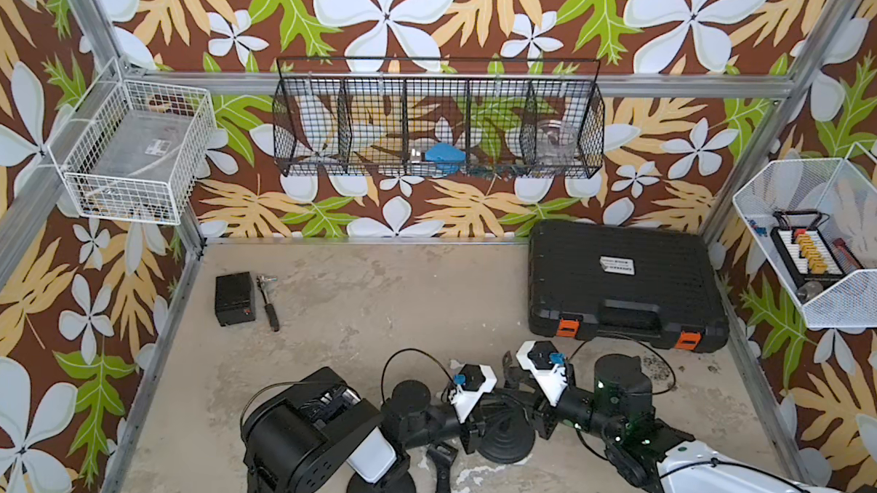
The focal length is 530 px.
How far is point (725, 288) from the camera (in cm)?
120.5
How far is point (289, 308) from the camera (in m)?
1.114
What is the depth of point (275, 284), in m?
1.154
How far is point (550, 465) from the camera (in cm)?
90.4
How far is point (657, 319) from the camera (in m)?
1.020
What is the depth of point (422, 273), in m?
1.180
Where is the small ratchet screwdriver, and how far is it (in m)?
(262, 281), 1.135 m
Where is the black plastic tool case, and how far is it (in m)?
(616, 278), 1.076 m
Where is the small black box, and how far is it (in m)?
(234, 299), 1.077 m
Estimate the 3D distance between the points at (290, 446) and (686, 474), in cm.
42.9
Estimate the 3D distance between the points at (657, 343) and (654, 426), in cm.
37.3
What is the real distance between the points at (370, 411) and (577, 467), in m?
0.473
